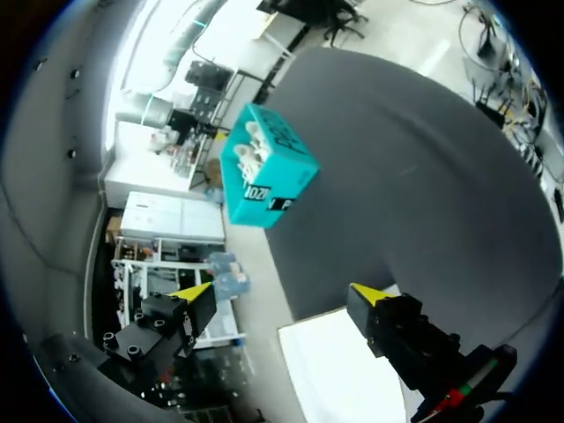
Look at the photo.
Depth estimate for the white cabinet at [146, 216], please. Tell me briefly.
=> The depth is 95.5 inches.
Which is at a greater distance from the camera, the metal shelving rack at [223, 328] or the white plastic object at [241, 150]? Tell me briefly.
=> The metal shelving rack, it's more distant.
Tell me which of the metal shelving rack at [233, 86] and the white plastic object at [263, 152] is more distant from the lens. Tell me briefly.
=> The metal shelving rack sits farther back.
